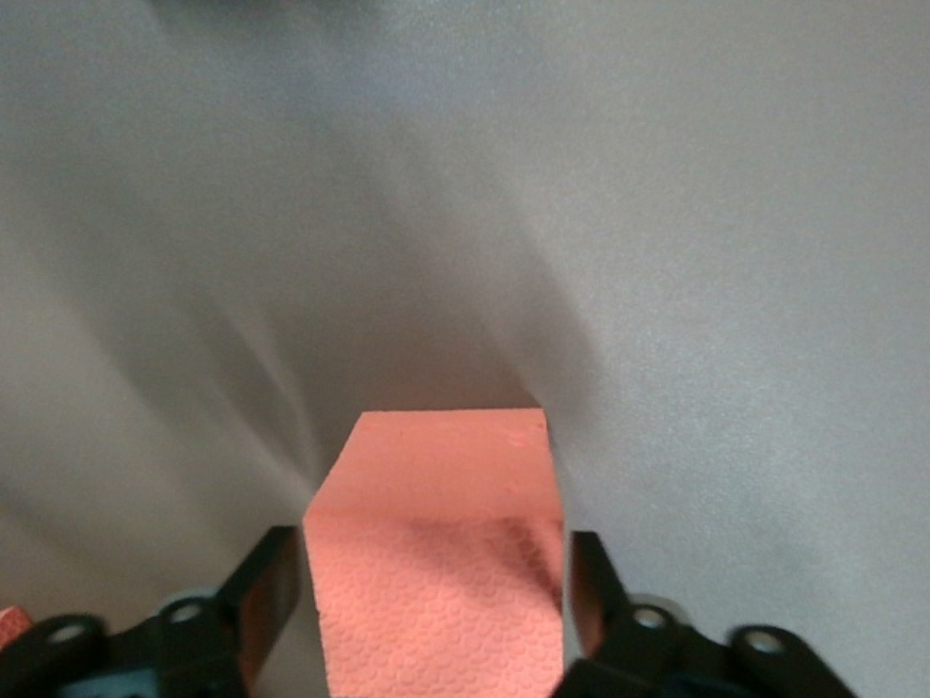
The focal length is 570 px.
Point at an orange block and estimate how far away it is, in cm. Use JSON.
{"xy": [433, 516], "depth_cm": 12.4}
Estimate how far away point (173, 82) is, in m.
0.161
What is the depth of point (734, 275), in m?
0.165
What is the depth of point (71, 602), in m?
0.216
